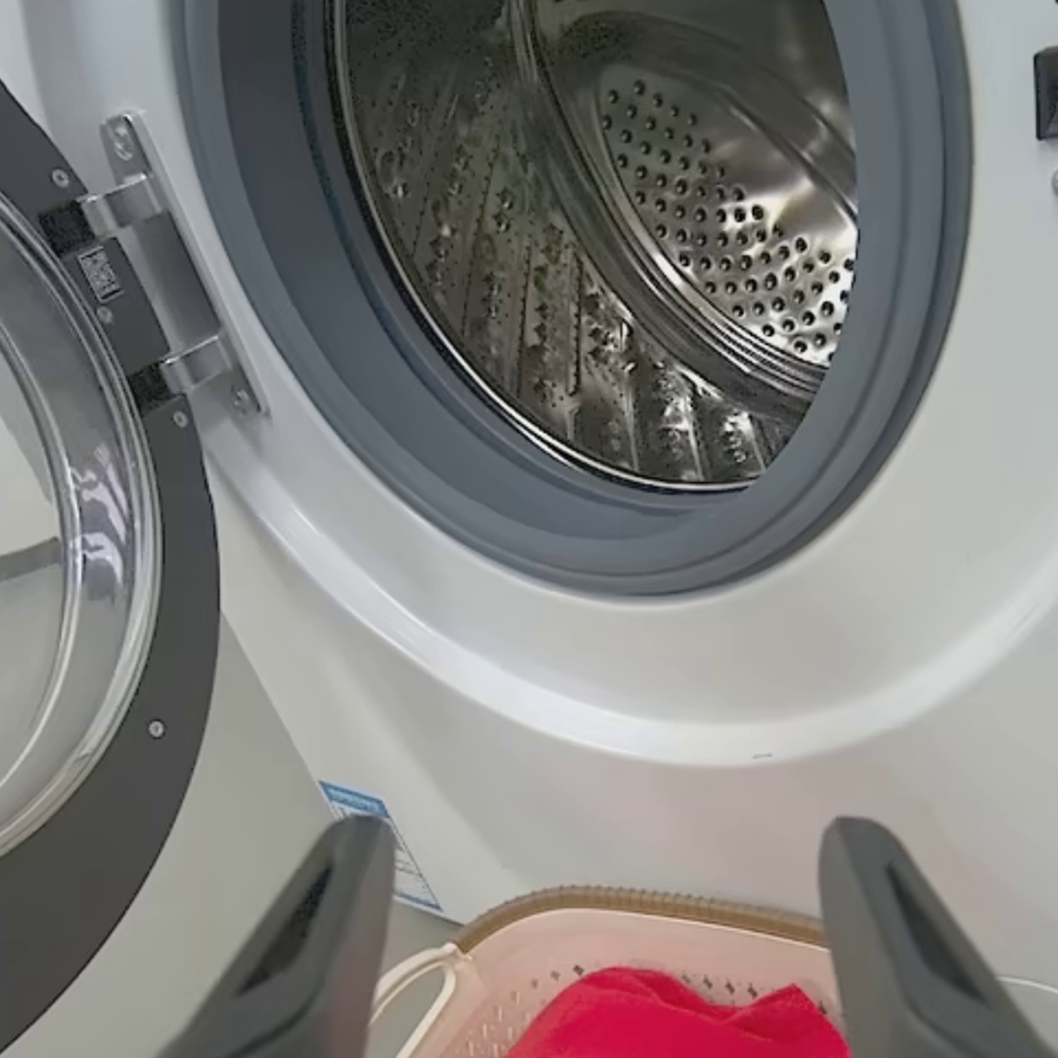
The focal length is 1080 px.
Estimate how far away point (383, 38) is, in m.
0.520
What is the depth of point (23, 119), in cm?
45.5
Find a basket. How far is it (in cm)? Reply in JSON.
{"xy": [546, 935], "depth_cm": 57.4}
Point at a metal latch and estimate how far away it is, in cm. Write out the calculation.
Pixel: (126, 243)
Opposite edges: (94, 305), (197, 260)
Size in the image = √((197 - 94)² + (305 - 260)²) = 112 px
Real size ≈ 5.2 cm
Distance from the camera = focal length × real size / size in the image = 1080 × 5.2 / 112 = 50.1 cm
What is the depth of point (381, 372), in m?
0.519
